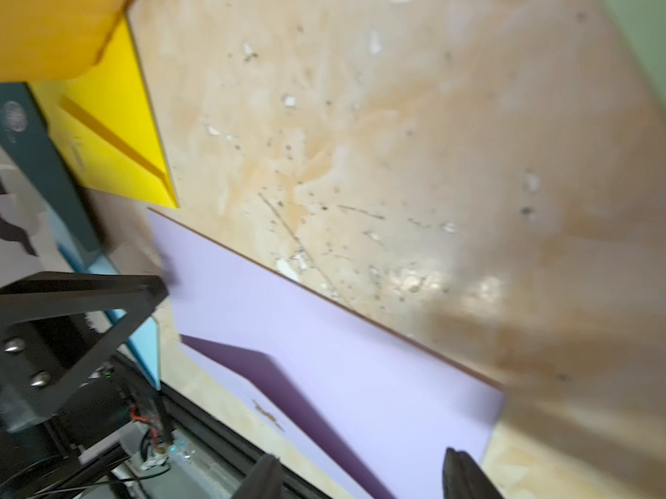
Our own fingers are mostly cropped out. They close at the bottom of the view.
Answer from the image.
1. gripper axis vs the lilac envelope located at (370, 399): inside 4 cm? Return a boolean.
true
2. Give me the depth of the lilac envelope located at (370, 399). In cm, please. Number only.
14.2
